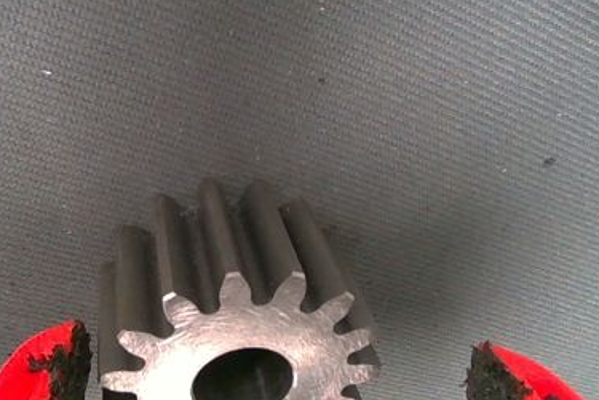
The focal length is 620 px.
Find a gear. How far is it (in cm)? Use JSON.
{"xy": [235, 327], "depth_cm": 8.2}
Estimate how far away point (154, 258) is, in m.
0.098
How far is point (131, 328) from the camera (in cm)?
8.1
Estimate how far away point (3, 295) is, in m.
0.105
